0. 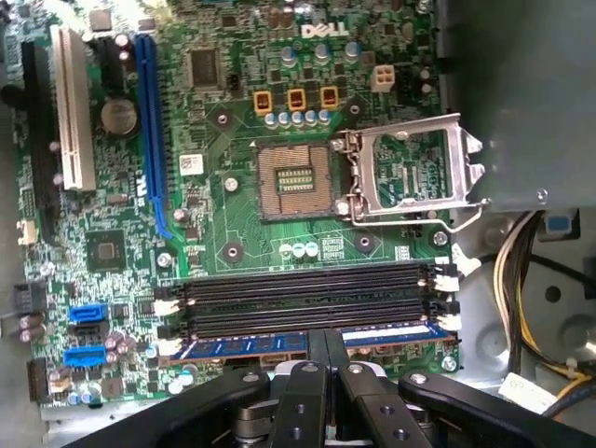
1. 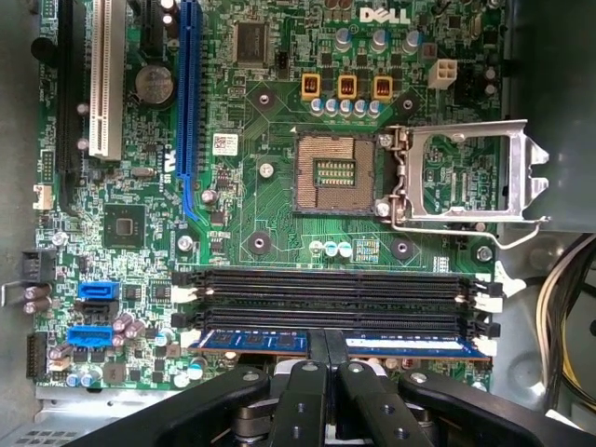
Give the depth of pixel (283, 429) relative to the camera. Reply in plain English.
Seen from the camera, pixel (283, 429) lies at a depth of 80 mm.

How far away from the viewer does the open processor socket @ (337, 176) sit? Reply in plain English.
The z-distance from the camera to the open processor socket @ (337, 176) is 192 mm.

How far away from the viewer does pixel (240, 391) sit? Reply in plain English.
Pixel (240, 391) sits 100 mm from the camera.

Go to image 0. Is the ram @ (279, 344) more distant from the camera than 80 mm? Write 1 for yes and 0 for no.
1

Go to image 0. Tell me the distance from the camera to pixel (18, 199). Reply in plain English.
The camera is separated from pixel (18, 199) by 209 mm.

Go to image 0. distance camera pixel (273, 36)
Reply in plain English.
Relative to the camera, pixel (273, 36) sits at a depth of 208 mm.

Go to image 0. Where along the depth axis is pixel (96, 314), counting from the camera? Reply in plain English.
The distance between the camera and pixel (96, 314) comes out to 204 mm.

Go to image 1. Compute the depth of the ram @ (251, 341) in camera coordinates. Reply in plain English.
The z-distance from the camera to the ram @ (251, 341) is 177 mm.

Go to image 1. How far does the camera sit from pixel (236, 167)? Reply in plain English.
Seen from the camera, pixel (236, 167) lies at a depth of 194 mm.

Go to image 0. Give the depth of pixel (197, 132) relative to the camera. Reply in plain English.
Pixel (197, 132) lies at roughly 209 mm from the camera.

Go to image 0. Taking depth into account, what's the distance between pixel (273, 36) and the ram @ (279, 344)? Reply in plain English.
The straight-line distance between pixel (273, 36) and the ram @ (279, 344) is 170 mm.

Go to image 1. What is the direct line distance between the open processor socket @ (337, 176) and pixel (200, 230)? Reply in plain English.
As the crow flies, the open processor socket @ (337, 176) to pixel (200, 230) is 77 mm.

